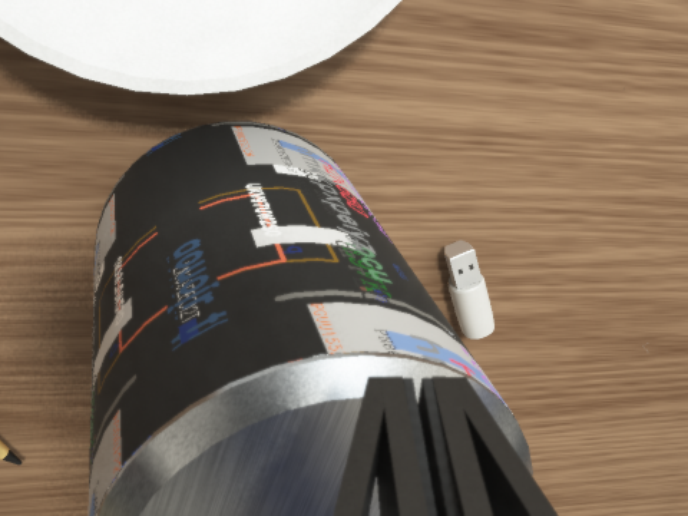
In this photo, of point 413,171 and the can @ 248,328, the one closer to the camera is the can @ 248,328.
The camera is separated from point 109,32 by 15.8 centimetres.
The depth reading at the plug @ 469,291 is 22.9 centimetres.
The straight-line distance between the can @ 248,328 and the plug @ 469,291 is 12.7 centimetres.
